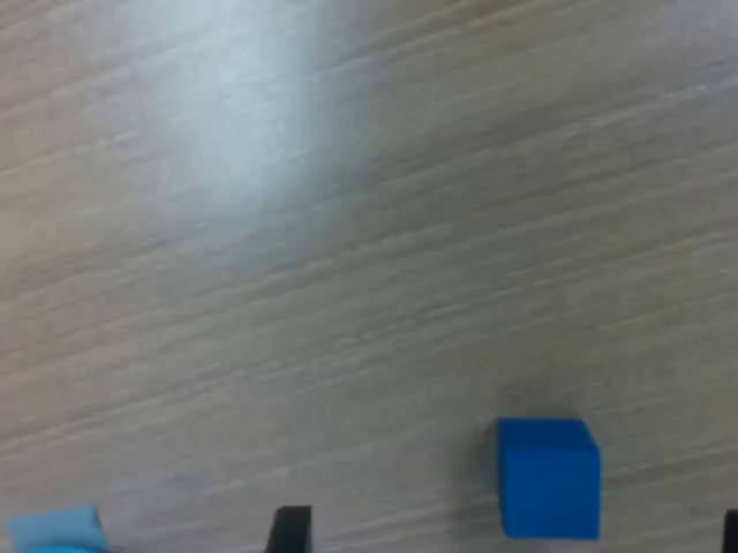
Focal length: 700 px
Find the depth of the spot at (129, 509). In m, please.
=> 0.236 m
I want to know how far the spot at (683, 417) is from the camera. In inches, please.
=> 8.3 in
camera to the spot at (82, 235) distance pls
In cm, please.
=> 22.8 cm
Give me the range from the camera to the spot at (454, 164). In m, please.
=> 0.211 m
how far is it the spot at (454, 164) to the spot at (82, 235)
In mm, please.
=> 120 mm
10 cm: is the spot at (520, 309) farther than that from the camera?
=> Yes
